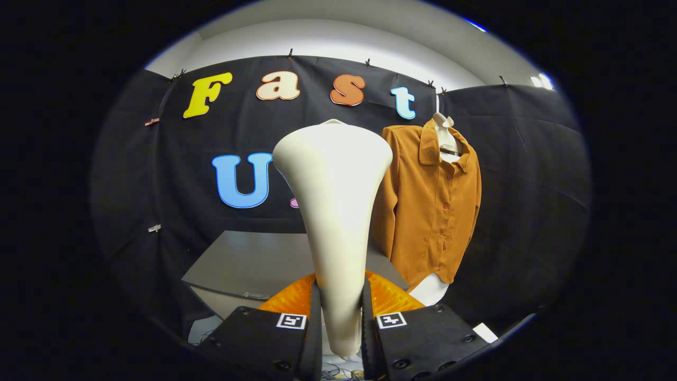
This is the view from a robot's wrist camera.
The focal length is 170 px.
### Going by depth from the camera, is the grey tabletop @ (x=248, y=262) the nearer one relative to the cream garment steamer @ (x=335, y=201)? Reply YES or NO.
NO

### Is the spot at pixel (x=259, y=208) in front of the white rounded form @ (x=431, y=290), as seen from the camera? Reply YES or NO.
NO

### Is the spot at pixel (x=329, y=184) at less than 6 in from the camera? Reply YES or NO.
YES

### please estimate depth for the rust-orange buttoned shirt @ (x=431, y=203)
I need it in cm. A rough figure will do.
approx. 45 cm

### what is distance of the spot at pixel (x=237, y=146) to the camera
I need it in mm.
approx. 726 mm

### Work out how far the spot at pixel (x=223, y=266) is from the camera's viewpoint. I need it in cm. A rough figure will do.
approx. 34 cm

